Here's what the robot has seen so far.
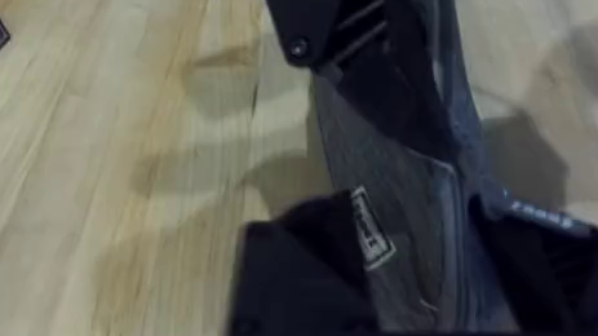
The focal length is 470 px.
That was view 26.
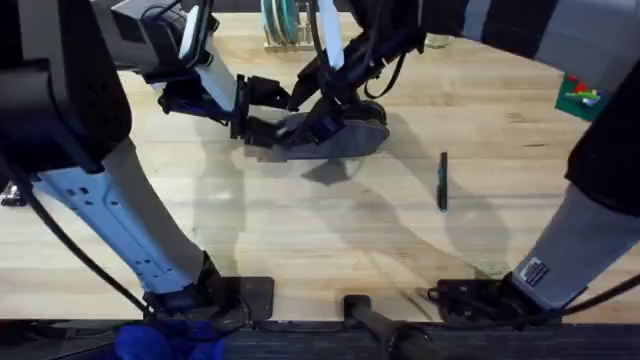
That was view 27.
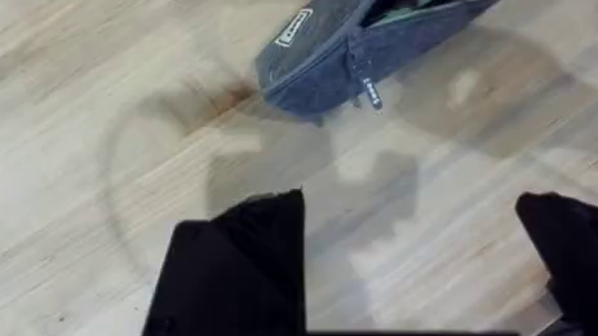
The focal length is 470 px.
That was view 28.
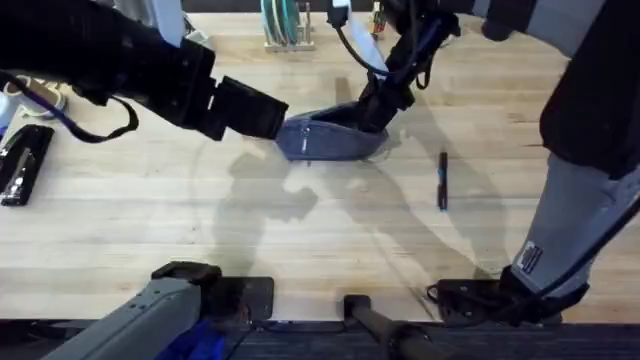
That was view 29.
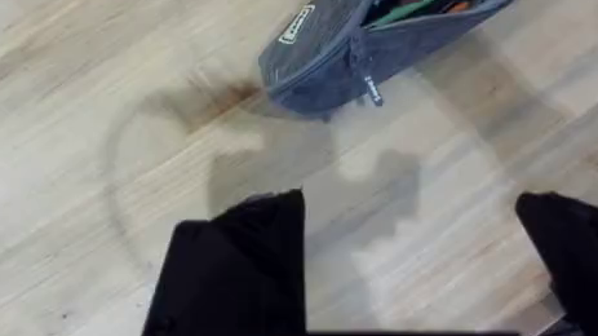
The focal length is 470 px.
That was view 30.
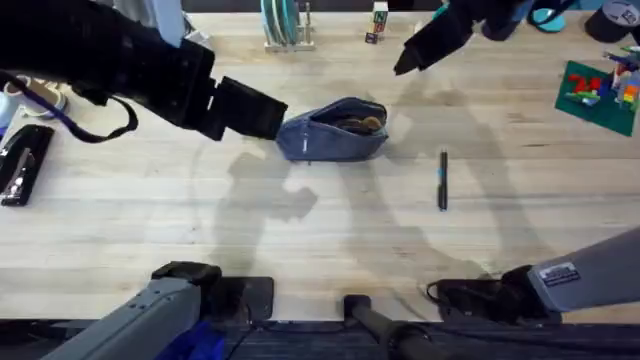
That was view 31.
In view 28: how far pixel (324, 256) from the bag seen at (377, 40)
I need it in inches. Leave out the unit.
8.0
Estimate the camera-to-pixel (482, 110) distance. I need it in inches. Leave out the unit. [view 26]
12.4
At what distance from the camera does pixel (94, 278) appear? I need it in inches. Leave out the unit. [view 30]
16.4
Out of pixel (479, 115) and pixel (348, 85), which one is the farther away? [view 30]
pixel (479, 115)
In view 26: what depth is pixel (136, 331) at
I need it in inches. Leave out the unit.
9.3
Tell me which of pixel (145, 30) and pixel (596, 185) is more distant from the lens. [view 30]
pixel (596, 185)
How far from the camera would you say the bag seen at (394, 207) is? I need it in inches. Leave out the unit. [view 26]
8.1
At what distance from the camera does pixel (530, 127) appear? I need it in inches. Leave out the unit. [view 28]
18.3
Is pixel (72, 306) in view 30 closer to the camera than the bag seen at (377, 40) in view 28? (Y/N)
N.
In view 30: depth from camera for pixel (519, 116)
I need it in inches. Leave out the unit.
18.2
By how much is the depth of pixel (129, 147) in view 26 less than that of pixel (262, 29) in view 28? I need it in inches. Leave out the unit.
4.7
